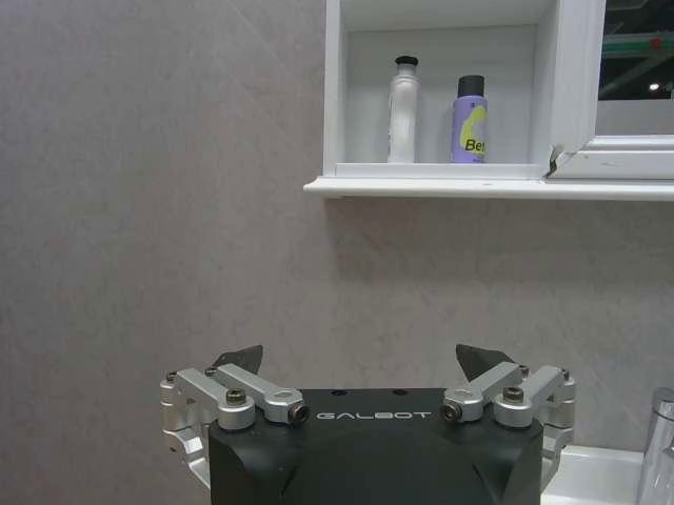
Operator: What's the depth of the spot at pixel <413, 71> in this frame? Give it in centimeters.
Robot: around 55.3 centimeters
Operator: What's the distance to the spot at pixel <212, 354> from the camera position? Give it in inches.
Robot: around 27.2 inches
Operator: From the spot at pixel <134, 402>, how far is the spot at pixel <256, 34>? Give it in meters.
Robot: around 0.653 meters
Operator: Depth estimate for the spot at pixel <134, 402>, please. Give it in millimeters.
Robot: around 720 millimeters
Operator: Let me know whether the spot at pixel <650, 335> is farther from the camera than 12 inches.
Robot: yes
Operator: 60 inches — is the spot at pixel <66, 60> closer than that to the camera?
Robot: yes
